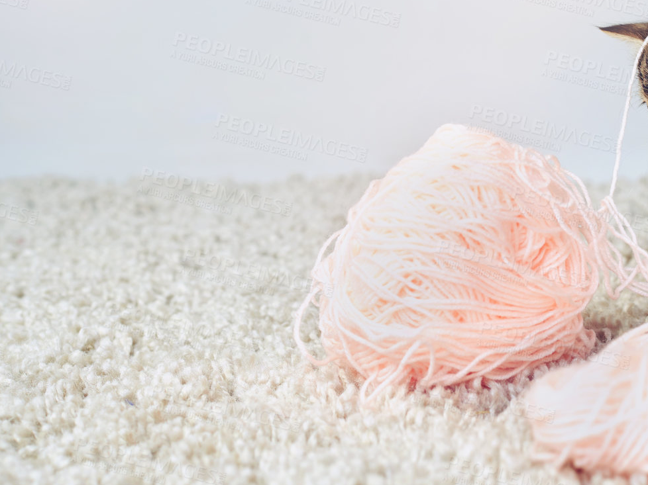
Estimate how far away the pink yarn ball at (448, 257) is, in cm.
62.5
